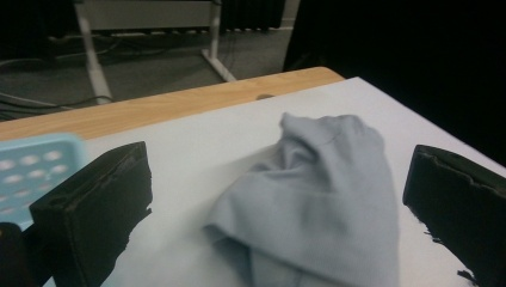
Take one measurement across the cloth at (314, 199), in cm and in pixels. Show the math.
True size ≈ 14.0 cm
Endpoints: (220, 199), (396, 199)
Apparent size = 396 - 220 = 176 px
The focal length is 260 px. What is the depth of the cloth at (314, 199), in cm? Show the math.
Distance from the camera = focal length * true size / apparent size = 260 * 14.0 / 176 = 20.7 cm
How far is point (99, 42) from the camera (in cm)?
175.3
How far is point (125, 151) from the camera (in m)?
0.08
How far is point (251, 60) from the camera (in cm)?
197.0
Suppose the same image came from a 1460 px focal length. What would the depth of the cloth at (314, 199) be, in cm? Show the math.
Distance from the camera = focal length * true size / apparent size = 1460 * 14.0 / 176 = 116.1 cm
